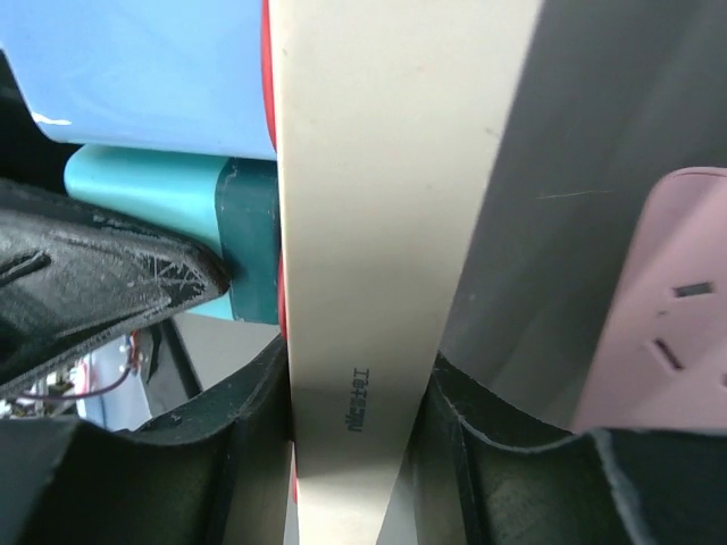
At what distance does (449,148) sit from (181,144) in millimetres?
50

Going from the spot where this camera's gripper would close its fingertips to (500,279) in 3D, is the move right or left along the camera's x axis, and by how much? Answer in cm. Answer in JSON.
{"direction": "right", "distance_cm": 5.1}

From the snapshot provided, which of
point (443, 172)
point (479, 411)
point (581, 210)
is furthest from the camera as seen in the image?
point (581, 210)

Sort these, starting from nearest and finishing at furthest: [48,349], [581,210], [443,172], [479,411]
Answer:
1. [443,172]
2. [479,411]
3. [48,349]
4. [581,210]

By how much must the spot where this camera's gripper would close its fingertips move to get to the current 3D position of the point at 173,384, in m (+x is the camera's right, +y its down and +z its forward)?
(-0.195, 0.093, 0.313)

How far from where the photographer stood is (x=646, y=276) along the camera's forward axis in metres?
0.093

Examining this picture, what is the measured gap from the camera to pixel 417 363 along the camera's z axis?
9.0cm

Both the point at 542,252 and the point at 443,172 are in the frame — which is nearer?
the point at 443,172

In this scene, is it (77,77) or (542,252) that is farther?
(542,252)

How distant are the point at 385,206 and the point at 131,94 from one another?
1.92 inches

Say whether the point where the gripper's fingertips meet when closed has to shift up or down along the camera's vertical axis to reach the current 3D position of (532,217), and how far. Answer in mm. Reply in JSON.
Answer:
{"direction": "up", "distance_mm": 39}

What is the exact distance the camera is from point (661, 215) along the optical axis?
9.1 centimetres

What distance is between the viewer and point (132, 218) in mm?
88

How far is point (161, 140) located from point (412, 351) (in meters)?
0.061

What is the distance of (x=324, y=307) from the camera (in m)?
0.079

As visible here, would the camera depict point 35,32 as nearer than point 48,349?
Yes

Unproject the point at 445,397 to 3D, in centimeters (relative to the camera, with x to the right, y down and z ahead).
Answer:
(1.6, 2.4, 8.8)

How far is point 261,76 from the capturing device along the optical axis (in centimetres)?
7.1

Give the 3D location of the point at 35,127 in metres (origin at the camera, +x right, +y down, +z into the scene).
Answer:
(-0.083, -0.038, 0.112)

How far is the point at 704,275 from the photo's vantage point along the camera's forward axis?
0.083 meters

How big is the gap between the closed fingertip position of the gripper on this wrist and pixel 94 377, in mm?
856

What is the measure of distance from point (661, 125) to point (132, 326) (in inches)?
5.44

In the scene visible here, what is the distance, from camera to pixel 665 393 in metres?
0.088

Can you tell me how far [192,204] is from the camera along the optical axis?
8.5cm

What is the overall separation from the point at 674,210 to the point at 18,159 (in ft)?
0.524

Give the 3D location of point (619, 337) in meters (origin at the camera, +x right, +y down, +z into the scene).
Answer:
(0.057, 0.014, 0.098)

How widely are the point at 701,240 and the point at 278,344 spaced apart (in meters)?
0.099
